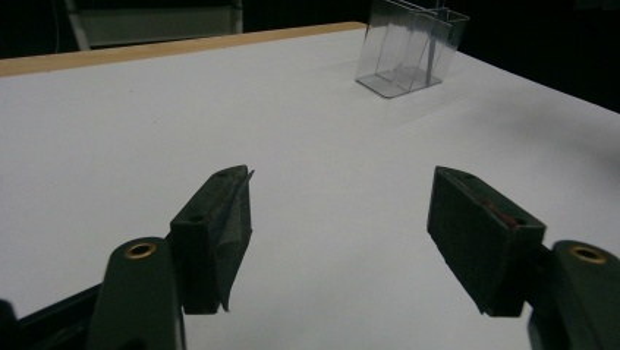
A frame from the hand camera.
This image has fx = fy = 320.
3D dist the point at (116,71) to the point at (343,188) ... 29 cm
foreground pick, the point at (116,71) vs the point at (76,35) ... The point at (116,71)
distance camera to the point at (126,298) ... 6 cm
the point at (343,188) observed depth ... 26 cm
